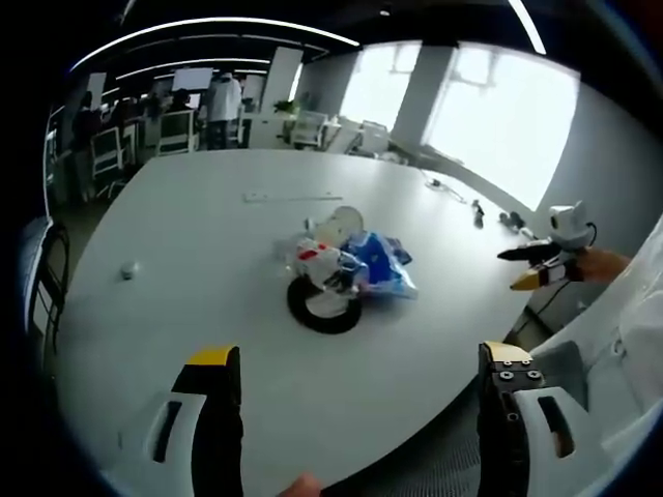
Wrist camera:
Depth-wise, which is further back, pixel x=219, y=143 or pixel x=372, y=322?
pixel x=219, y=143
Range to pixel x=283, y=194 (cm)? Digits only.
59
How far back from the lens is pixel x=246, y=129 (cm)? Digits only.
242
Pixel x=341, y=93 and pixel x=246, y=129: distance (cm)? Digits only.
260
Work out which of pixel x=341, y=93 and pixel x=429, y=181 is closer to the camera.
pixel x=429, y=181
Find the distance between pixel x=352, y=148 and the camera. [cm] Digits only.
209
